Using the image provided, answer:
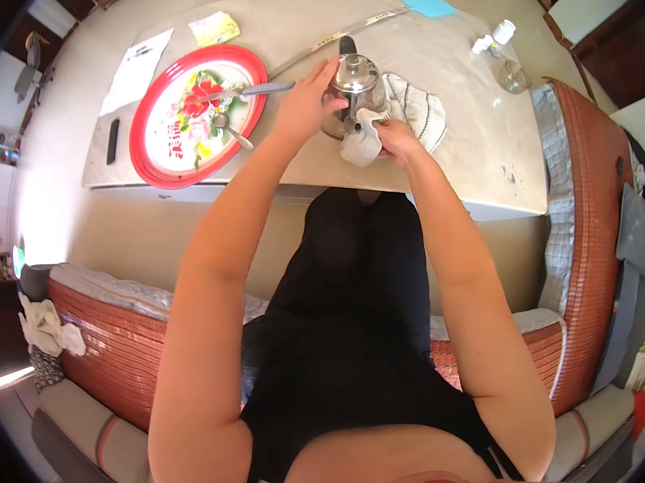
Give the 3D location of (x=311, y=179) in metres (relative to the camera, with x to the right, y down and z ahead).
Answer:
(-0.023, -0.130, 0.512)

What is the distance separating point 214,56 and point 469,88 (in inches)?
24.86

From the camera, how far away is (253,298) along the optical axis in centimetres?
72.8

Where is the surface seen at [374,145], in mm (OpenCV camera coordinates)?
(85, -159, 381)

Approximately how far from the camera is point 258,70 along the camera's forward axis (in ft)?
1.45

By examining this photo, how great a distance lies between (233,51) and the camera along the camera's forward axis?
41.9 centimetres

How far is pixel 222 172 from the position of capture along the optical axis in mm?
448

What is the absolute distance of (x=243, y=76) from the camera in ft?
1.56

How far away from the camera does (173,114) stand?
480mm

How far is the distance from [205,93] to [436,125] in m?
0.53

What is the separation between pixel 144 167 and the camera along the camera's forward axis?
45.5 cm

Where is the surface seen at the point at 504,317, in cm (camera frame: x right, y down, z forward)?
(21.7, 9.3, 22.8)

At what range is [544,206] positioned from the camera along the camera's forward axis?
0.44 metres

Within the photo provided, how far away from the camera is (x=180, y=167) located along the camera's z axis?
485 millimetres
